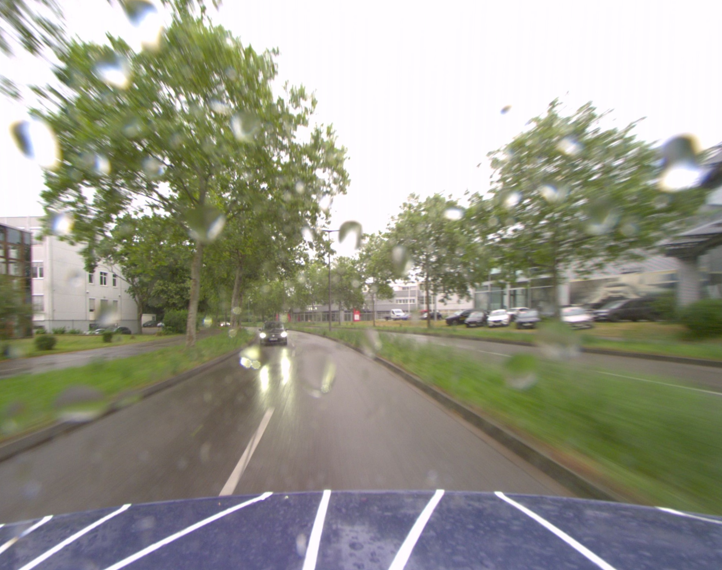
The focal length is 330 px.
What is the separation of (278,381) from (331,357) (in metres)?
5.91

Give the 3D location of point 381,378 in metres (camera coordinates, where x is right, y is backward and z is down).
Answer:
(0.52, -9.16, 2.62)

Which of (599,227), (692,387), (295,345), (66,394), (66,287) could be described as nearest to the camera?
(66,394)

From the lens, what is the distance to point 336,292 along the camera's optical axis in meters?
63.5

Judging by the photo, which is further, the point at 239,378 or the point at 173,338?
the point at 173,338

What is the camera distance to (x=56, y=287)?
36.4 m

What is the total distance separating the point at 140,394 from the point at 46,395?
6.41 feet

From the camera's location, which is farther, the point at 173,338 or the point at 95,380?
the point at 173,338

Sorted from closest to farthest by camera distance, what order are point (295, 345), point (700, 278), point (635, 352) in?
point (635, 352)
point (295, 345)
point (700, 278)

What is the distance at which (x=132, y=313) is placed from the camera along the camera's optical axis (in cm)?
5009

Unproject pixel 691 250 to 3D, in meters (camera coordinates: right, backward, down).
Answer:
(22.09, -25.49, -2.08)

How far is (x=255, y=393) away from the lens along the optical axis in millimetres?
7482

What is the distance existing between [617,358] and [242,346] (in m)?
17.8

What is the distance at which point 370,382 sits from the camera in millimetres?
8585

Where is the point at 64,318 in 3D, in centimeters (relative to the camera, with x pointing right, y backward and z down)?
(-3635, -3708, 399)

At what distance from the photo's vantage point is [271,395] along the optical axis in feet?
23.9

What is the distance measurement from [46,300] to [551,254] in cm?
4975

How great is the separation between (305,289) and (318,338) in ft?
147

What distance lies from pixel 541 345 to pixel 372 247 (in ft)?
101

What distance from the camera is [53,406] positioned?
5542 mm

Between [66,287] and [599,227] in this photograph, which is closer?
[599,227]

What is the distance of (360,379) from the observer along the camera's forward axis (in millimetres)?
8998

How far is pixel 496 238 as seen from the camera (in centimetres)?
2007
